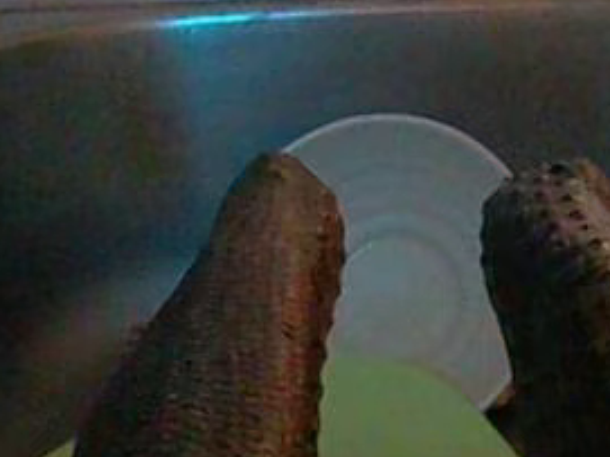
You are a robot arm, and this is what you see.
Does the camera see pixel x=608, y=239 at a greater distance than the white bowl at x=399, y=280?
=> no
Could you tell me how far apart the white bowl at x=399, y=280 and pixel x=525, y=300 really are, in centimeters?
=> 38 centimeters
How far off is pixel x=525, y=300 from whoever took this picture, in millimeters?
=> 88 millimeters
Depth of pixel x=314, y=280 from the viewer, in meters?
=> 0.08 meters
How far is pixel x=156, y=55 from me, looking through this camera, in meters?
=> 0.48 meters
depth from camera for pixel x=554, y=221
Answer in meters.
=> 0.09 meters
